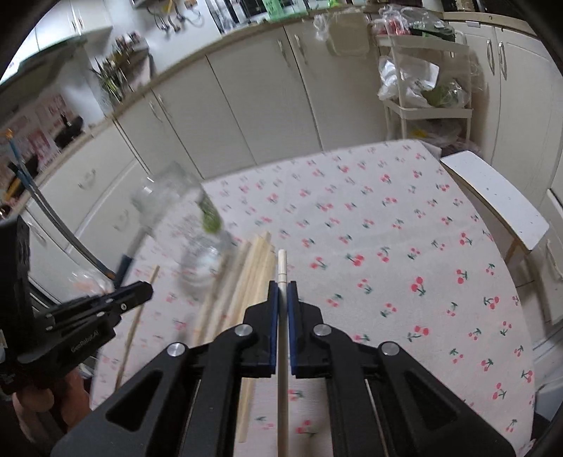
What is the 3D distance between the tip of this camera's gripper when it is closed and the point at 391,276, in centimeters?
10.9

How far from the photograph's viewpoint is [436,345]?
122 mm

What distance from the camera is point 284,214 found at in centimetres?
27.6

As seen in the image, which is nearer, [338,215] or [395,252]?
[395,252]

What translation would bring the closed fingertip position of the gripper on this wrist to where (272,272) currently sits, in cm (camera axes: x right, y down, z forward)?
(-1.2, 0.2, 9.4)

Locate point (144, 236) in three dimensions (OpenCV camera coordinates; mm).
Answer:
(-908, 3, 1207)

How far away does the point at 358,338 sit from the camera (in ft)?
0.501

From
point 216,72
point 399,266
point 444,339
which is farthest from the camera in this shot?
point 216,72

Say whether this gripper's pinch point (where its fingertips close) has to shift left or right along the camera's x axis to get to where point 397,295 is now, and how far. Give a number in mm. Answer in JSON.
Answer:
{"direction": "right", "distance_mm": 98}

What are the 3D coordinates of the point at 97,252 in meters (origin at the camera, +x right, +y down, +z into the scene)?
(-0.996, 0.089, 0.840)

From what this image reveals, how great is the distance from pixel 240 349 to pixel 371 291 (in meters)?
0.141

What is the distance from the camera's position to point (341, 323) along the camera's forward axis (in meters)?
0.166

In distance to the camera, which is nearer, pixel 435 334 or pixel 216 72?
pixel 435 334

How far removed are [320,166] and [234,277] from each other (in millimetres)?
207

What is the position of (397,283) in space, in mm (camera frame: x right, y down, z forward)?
(102, 43, 170)

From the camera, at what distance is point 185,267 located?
0.883ft

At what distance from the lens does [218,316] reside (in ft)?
0.676

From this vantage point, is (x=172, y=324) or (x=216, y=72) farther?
(x=216, y=72)

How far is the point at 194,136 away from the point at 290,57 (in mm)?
671

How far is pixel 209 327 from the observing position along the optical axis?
20.0 centimetres

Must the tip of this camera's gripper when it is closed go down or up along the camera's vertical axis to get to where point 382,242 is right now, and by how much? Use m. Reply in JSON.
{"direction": "up", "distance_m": 0.030}

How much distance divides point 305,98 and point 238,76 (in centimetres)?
33.2

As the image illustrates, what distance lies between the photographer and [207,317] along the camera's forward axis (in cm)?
20.8

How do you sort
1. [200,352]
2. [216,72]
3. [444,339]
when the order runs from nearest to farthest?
[200,352] < [444,339] < [216,72]

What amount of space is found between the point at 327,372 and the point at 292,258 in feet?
0.542

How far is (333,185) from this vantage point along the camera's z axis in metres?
0.282

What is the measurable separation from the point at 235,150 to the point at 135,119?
685 millimetres
